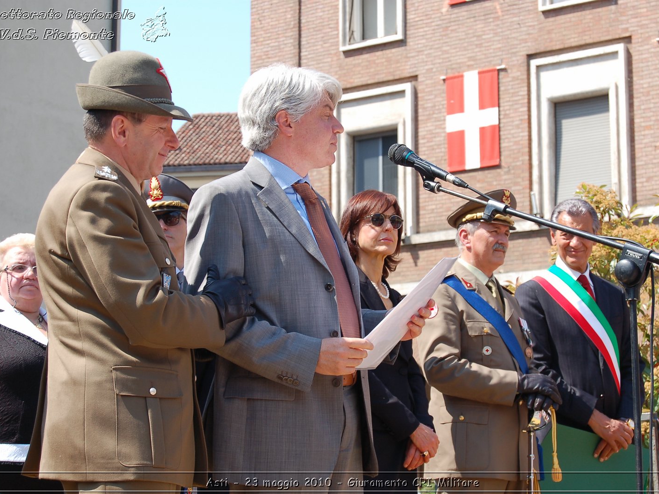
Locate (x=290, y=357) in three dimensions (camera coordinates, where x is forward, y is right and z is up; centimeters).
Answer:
(339, -15, -41)

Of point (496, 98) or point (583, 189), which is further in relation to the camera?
point (496, 98)

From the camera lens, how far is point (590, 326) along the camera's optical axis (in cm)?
612

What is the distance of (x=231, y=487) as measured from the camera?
3.46 meters

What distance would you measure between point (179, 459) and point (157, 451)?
0.12 m

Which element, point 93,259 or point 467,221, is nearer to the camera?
point 93,259

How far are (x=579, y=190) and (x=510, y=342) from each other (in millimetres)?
6086

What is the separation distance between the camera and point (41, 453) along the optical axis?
10.2ft

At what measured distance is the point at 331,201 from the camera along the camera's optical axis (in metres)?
19.9

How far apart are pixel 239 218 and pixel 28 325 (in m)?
1.57

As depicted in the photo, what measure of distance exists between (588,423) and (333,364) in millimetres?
2944

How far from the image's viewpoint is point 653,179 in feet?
52.5

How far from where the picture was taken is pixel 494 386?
521cm

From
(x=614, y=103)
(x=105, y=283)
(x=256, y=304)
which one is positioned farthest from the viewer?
(x=614, y=103)

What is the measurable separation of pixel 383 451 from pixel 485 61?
14.5m

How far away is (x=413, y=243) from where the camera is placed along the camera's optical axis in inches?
733

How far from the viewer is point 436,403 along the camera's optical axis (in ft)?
18.1

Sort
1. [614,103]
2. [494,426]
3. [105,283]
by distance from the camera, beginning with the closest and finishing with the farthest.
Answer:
[105,283] → [494,426] → [614,103]

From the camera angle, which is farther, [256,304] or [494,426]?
[494,426]

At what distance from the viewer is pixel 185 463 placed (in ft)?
10.1

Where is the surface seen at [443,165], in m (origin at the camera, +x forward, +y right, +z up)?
(18.17, 2.28, 1.63)

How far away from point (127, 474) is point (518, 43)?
53.5 ft

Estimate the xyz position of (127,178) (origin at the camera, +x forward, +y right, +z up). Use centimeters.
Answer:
(327, -73, 24)
